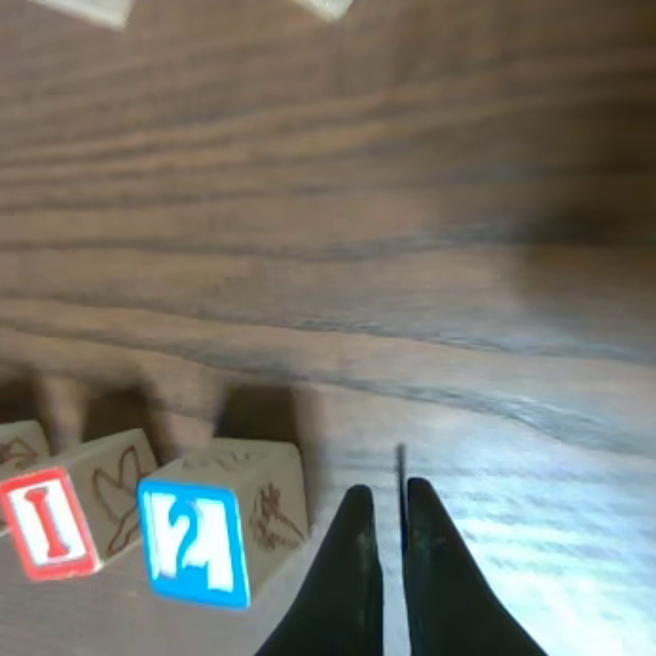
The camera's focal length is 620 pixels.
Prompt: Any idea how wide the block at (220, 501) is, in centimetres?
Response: 4.1 cm

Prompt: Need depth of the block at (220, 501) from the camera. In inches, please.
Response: 5.5 in

